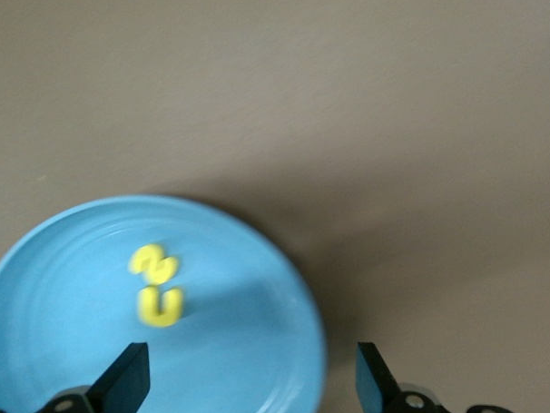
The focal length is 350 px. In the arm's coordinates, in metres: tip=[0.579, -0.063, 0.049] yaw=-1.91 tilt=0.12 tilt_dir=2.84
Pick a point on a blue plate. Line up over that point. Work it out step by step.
Blue plate: at (56, 358)
Where the gripper would land: (258, 305)
Gap right in the image ≈ -0.126 m
Gap up in the image ≈ -0.034 m
Image right, in the arm's axes = (cos(yaw), sin(yaw)) = (cos(-1.91), sin(-1.91)) = (-0.333, -0.943)
Image up, in the arm's axes = (-sin(yaw), cos(yaw)) = (0.943, -0.333)
Move = gap right · image right + gap up · image up = -0.126 · (-0.333, -0.943) + (-0.034) · (0.943, -0.333) = (0.010, 0.130) m
Goal = tip + move = (0.579, -0.063) + (0.010, 0.130) = (0.589, 0.067) m
Distance to move = √(0.010² + 0.130²) = 0.130 m
Lined up before moving (within 0.02 m)? 0.130 ≥ 0.02, so no
